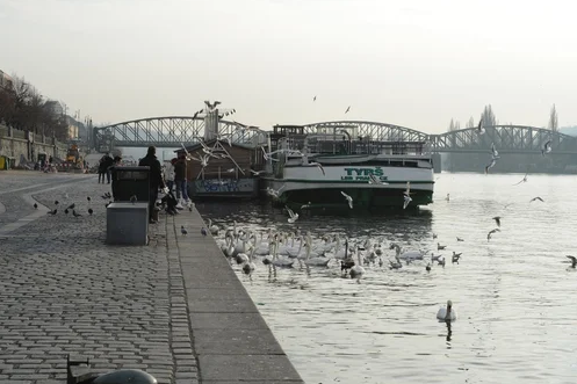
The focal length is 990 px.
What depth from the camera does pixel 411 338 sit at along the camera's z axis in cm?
1292

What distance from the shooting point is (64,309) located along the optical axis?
1119 cm

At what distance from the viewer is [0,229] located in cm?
2301

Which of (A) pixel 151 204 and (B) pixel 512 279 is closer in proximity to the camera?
(B) pixel 512 279

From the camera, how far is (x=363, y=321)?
14.1 meters

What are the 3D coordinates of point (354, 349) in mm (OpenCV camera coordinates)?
(800, 1909, 11899)

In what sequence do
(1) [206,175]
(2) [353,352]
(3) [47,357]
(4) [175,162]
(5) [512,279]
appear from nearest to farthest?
(3) [47,357] → (2) [353,352] → (5) [512,279] → (4) [175,162] → (1) [206,175]

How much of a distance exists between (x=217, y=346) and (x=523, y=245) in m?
24.0

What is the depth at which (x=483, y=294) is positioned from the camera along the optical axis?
60.2 ft

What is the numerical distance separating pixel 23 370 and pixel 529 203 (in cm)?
6534

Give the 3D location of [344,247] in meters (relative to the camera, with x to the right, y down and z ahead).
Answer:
(1.40, 1.40, 24.81)

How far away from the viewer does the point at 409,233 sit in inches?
1419

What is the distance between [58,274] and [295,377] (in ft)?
24.3

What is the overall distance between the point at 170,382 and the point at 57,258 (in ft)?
31.5

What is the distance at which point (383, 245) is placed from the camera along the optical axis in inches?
1187

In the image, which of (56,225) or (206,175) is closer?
(56,225)

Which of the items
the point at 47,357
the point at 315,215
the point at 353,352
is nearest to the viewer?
the point at 47,357

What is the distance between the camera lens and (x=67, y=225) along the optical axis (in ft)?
80.6

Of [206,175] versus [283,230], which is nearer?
[283,230]

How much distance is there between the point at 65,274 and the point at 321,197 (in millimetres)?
40166

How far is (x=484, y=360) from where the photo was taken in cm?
1169

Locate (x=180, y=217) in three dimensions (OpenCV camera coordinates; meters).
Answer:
(-3.32, 0.79, 30.32)

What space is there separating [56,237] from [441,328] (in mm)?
10152
